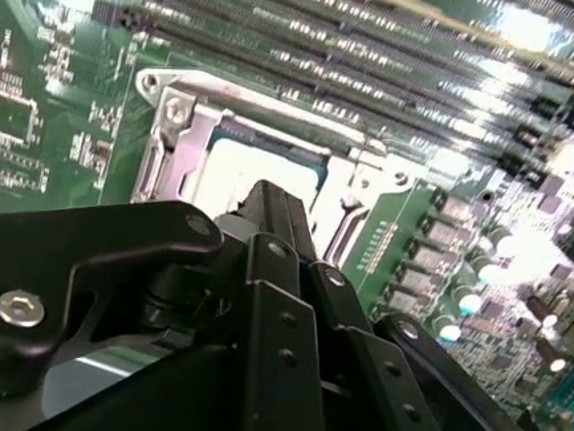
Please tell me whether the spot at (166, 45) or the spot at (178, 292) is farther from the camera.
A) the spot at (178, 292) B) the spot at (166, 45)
B
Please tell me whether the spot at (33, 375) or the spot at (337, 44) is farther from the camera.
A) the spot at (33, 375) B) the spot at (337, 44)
B
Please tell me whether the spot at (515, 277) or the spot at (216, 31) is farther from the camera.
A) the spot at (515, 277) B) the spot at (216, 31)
A
